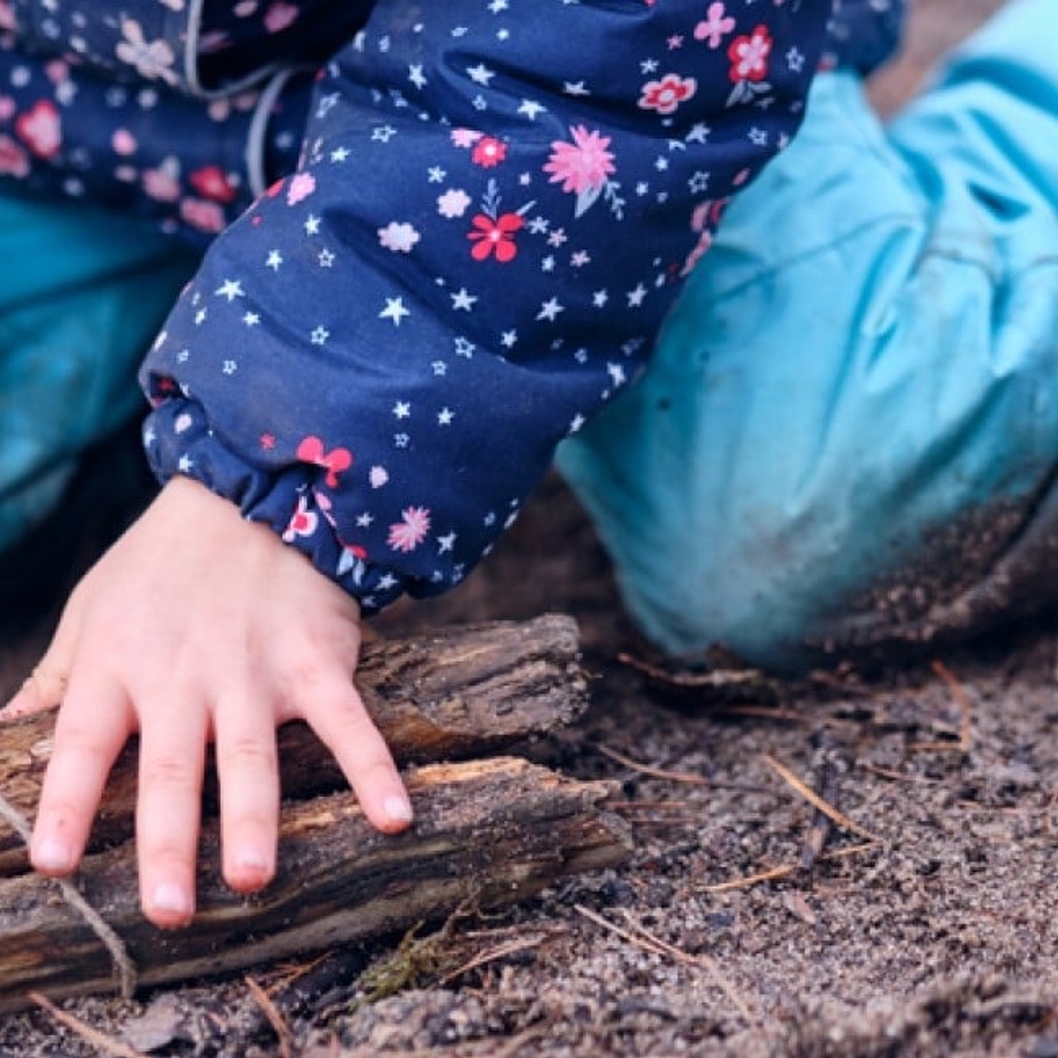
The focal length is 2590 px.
Measured along its longest side, the elastic sleeve cuff near (270,498) is about 95 mm.
From the lens, the elastic sleeve cuff near (270,498) is about 719 mm away.
